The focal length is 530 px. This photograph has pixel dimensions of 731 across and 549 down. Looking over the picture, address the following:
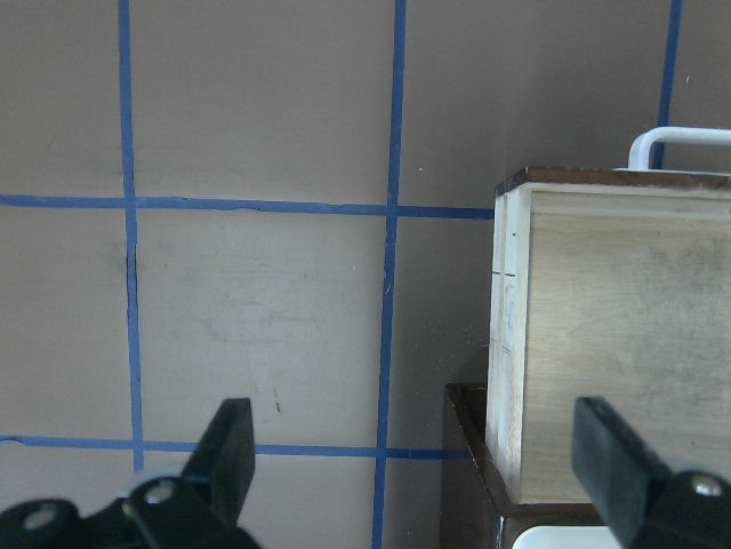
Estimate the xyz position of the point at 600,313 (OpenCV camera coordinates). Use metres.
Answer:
(0.163, 0.029, 0.385)

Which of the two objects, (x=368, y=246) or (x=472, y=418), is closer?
(x=472, y=418)

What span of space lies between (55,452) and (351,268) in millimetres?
341

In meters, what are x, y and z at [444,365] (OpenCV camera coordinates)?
(0.067, 0.088, 0.509)

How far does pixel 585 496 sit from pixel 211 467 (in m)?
0.354

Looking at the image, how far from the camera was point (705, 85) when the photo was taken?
1.553ft

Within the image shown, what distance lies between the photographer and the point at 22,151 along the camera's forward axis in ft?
1.562

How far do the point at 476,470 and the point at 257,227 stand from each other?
0.279 meters

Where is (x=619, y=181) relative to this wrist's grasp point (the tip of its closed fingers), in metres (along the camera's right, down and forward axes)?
(0.135, -0.094, 0.160)

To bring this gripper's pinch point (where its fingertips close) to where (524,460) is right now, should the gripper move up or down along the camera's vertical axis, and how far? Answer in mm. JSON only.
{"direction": "down", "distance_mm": 96}

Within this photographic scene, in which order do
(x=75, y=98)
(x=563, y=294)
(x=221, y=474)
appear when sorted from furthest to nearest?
(x=75, y=98), (x=563, y=294), (x=221, y=474)

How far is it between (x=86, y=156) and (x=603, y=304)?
452mm

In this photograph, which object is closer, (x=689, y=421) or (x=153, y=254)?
(x=689, y=421)

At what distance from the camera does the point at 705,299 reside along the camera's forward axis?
386 millimetres

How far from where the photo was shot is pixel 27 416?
0.513m

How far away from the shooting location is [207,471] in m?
0.109

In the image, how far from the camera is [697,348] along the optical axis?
386 mm

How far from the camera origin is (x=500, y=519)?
30.6 cm

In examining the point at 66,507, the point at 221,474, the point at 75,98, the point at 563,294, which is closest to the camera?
the point at 66,507

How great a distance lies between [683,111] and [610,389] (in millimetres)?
268

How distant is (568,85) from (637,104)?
0.215 feet

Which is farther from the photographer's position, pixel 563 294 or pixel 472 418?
pixel 472 418

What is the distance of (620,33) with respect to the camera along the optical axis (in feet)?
1.529

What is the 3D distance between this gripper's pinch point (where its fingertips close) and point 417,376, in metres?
0.357

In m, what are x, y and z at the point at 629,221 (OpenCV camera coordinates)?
(0.184, -0.037, 0.385)

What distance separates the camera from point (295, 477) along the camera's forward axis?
1.721 ft

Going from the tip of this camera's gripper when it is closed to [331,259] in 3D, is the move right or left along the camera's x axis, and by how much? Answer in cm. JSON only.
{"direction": "left", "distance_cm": 5.1}
